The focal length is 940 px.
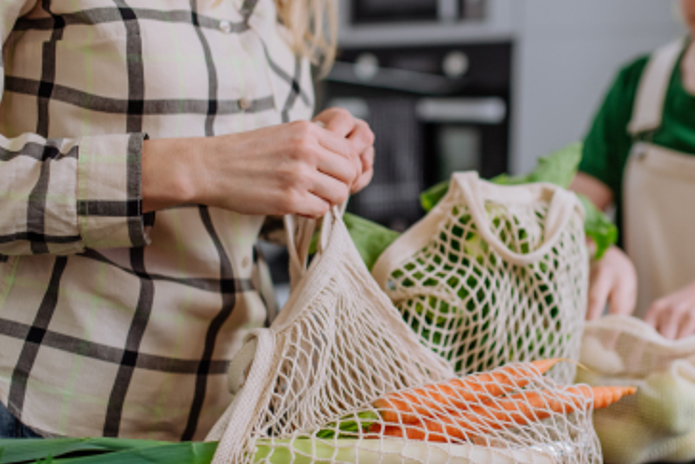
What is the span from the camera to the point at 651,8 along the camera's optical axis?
2.64m

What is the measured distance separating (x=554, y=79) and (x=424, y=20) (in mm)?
475

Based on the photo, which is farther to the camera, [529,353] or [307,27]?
[307,27]

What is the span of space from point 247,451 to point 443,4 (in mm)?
2503

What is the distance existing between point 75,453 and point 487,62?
7.92 feet

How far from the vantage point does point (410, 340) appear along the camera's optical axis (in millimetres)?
718

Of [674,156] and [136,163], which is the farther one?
[674,156]

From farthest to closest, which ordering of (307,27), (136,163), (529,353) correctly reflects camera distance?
(307,27), (529,353), (136,163)

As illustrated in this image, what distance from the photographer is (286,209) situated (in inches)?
26.5

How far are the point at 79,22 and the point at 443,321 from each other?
378 millimetres

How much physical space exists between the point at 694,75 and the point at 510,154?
54.4 inches

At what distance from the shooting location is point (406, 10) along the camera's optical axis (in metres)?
2.99

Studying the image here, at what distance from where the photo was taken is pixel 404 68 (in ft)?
9.76

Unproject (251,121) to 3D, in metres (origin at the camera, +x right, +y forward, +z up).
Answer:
(-0.08, 0.84, 0.10)

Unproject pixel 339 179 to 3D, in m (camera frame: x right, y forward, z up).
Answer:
(-0.01, 0.69, 0.04)

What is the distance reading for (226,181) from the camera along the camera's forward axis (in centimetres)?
67

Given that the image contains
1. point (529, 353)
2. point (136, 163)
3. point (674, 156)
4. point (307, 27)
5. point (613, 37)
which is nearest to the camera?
point (136, 163)

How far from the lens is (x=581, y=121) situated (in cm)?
276

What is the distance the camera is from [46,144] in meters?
0.68

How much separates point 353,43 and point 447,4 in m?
0.35

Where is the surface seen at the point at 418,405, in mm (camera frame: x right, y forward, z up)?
(50, 658, -122)

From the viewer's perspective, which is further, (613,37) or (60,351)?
(613,37)

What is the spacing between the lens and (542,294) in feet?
2.61
